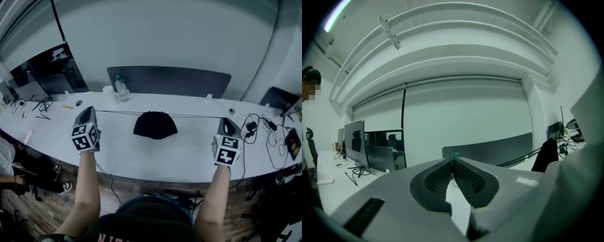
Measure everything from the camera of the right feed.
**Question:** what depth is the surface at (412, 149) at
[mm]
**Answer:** It's 697 millimeters away.

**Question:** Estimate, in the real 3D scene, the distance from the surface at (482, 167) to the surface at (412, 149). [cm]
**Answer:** Around 82.4 centimeters, point to point.

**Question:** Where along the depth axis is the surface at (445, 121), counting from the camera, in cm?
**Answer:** 73.6 centimeters or so.

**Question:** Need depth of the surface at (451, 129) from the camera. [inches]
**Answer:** Around 28.4 inches.

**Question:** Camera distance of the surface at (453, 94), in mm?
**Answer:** Maybe 781 millimeters.

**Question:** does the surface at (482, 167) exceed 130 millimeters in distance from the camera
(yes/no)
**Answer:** No

